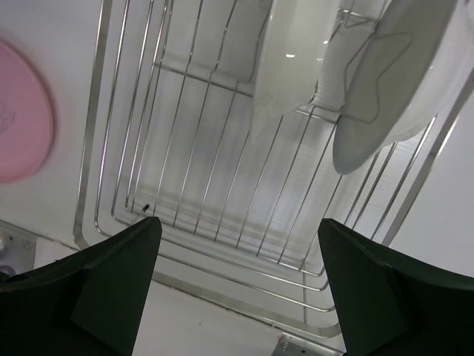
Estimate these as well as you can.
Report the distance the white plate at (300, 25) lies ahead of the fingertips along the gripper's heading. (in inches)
about 4.1 inches

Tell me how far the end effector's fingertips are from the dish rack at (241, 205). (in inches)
about 9.5 inches

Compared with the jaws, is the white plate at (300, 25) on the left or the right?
right

